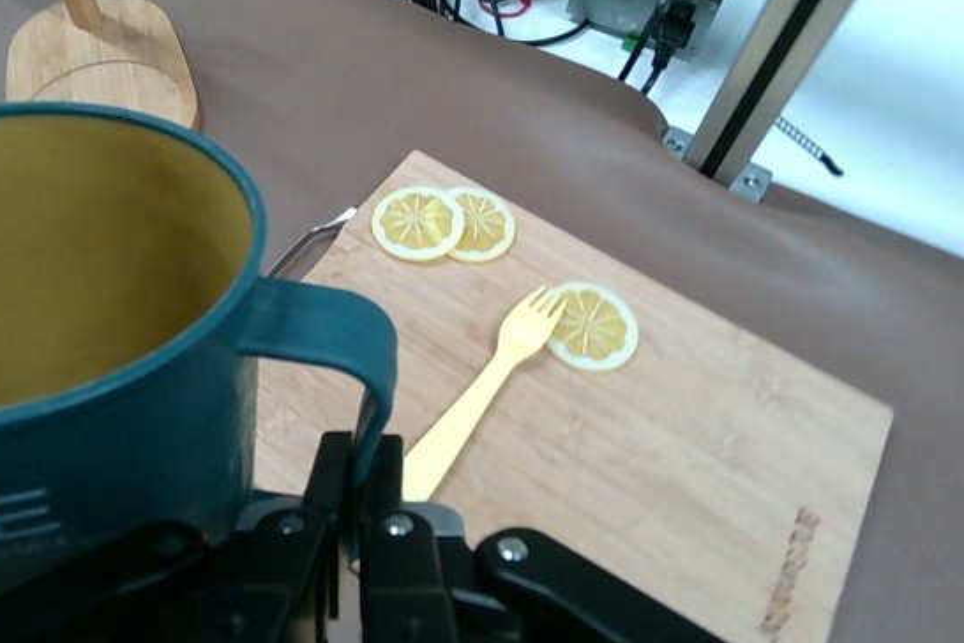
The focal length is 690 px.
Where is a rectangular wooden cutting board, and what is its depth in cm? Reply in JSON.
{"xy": [707, 470], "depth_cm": 36.0}
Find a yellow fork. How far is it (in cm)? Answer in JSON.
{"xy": [530, 322], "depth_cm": 39.4}
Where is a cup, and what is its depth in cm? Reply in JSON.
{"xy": [55, 308], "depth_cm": 14.9}
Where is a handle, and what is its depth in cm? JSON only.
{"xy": [302, 322], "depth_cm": 11.2}
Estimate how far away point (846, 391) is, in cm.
38.7
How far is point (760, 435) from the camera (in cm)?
37.2
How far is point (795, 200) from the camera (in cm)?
47.6
